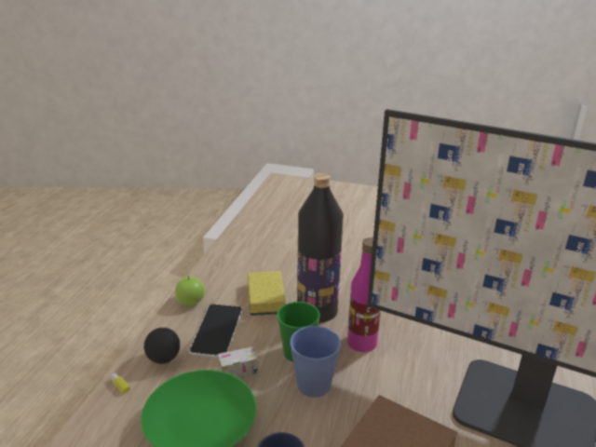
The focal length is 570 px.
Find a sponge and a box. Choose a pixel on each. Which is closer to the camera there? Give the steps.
Sponge: pixel (265, 292), depth ≈ 120.7 cm
Box: pixel (238, 362), depth ≈ 101.7 cm
Comparison: 101.7 < 120.7
Answer: box
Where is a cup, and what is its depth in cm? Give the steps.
Position in the image: (315, 370)
Edge pixels: (315, 326), (315, 397)
Apparent span = 397 − 326 = 71 px
Actual span ≈ 12.1 cm
Depth = focal length × actual span / apparent span = 570 × 12.1 / 71 = 97.1 cm
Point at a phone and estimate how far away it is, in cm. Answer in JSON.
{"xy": [216, 331], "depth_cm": 113.5}
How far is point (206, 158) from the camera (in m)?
3.47
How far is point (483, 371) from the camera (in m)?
1.04
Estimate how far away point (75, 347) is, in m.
2.28
